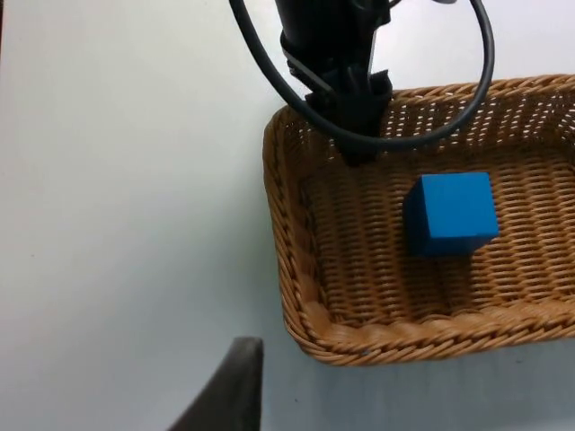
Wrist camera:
(1) Is the blue cube @ [451, 215] narrow enough to fit between fingers with a 10 centimetres opening? Return a boolean.
Solution: True
(2) To put the blue cube @ [451, 215] where the brown woven wicker basket @ [359, 345] is, should it go right or left in the photo?
Solution: Left
(3) In the wrist camera image, which vertical direction is the brown woven wicker basket @ [359, 345] from the blue cube @ [451, 215]? Reply with down or up.
Solution: Down
